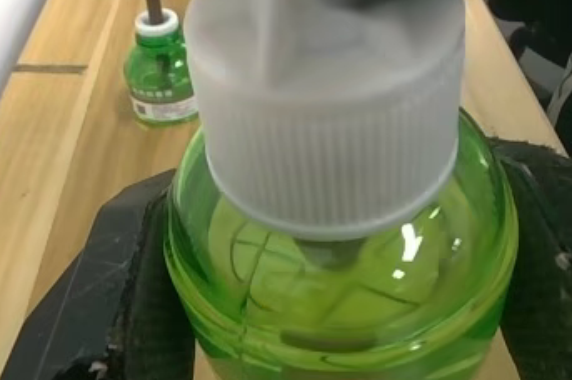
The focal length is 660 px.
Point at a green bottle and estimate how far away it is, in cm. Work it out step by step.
Location: (336, 305)
Edge pixels: (178, 294), (511, 273)
Size in the image = √((511 - 178)² + (294 - 273)²) = 334 px
Real size ≈ 3.7 cm
Depth = focal length · real size / size in the image = 660 · 3.7 / 334 = 7.3 cm
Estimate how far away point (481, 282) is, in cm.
7.2
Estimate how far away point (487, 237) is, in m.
0.073
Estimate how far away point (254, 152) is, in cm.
6.1
